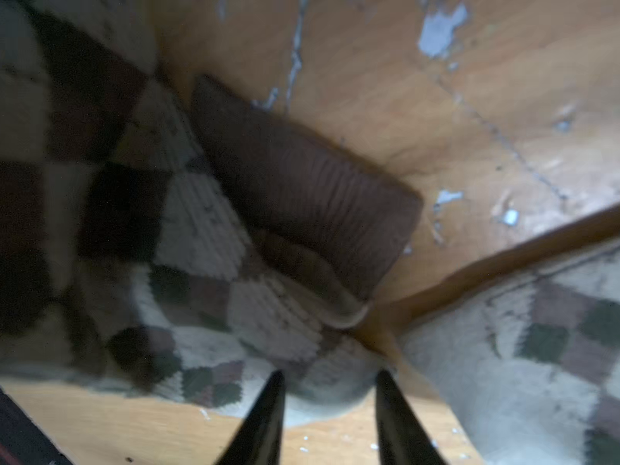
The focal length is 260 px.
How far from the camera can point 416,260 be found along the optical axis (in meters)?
0.07

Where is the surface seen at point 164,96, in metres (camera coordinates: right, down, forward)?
(-0.039, -0.034, 0.072)

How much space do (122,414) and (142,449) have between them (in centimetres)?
4.4

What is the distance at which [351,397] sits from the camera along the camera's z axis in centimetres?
8.5

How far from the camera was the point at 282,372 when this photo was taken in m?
0.09

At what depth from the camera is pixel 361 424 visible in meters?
0.11

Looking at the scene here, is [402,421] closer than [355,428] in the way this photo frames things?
Yes

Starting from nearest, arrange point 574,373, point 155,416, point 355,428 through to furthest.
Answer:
point 574,373, point 355,428, point 155,416

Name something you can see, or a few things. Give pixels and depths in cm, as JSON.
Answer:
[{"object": "brown cuff", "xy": [305, 189], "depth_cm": 7.0}]

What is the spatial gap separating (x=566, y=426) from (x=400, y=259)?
2.20 inches

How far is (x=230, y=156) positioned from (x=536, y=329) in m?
0.09

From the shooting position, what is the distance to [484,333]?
2.51 inches

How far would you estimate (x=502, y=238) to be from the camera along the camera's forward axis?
0.06 metres

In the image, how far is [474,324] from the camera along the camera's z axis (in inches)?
2.55

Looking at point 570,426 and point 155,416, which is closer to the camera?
point 570,426

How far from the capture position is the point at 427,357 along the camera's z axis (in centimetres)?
7.4

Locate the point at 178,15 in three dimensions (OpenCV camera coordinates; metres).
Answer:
(-0.031, -0.049, 0.064)

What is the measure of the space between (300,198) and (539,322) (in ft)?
0.21
